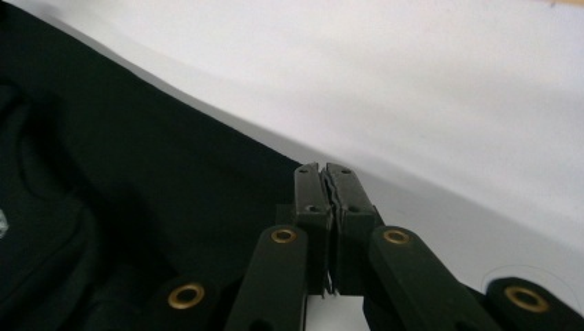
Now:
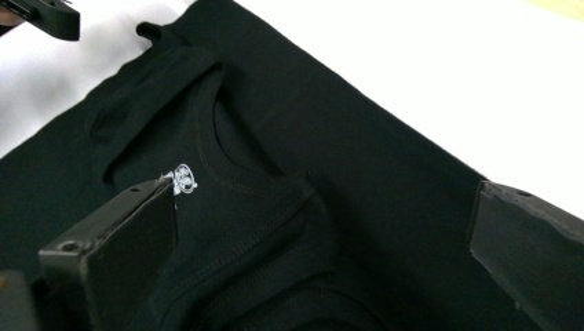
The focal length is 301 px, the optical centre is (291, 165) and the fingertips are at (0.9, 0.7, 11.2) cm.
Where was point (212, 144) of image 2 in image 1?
[15, 181]
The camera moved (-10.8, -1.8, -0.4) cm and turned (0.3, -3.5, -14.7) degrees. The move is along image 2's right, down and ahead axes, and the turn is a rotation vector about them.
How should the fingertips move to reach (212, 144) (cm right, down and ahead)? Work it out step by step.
Match in image 1: (15, 181)
Lens distortion: small
Corrected for the turn = (15, 181) rotated by (-0.3, 3.5, 14.7) degrees = (51, 117)
Shift in x = 51 - 212 = -161 px
Pixels from centre = 51 - 291 = -240 px
Depth = (focal length * move right - pixels from centre * move ahead) / shift = (301 * (-10.8) - (-240) * (-0.4)) / (-161) = (-3250.8 - 96) / (-161) = -3346.8 / (-161) = 20.8 cm
Right of the camera = (x - centre x) * depth / focal length = (212 - 291) * 20.8 / 301 = -5.5 cm
Down from the camera = (y - centre y) * depth / focal length = (144 - 165) * 20.8 / 301 = -1.5 cm
Offset = (right, down, depth) - fingertips = (-5.5, -1.5, 20.8) - (0.9, 0.7, 11.2) = (-6.4, -2.2, 9.6) cm
Between the fingers? no
